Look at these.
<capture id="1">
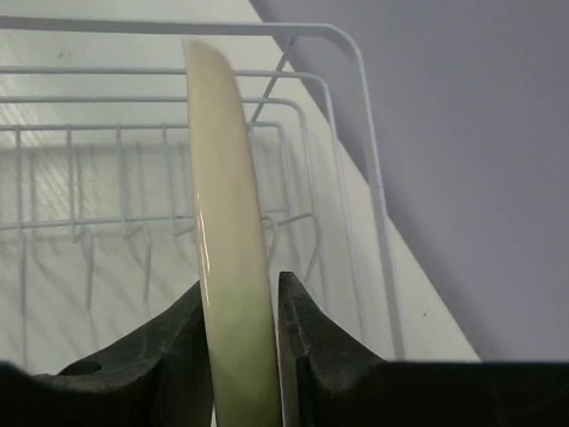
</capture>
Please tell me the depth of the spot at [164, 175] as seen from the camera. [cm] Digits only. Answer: 32.7
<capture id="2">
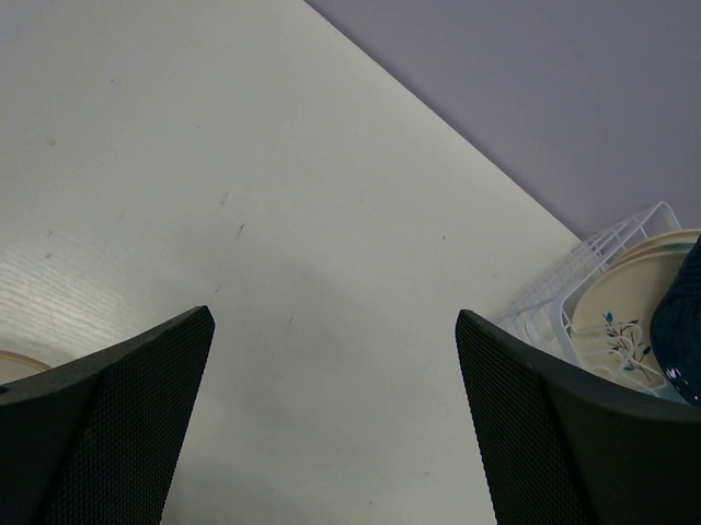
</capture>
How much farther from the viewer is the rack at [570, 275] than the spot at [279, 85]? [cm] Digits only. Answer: 16.7
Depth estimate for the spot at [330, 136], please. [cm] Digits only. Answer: 42.0
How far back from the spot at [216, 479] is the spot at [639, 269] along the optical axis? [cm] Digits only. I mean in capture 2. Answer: 16.8
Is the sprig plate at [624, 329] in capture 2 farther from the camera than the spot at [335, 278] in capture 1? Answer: yes
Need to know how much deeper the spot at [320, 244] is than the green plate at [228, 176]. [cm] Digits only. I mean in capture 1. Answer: 23.8
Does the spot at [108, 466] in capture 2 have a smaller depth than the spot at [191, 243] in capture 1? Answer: yes
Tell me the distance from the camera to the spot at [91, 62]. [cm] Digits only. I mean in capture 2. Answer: 31.9
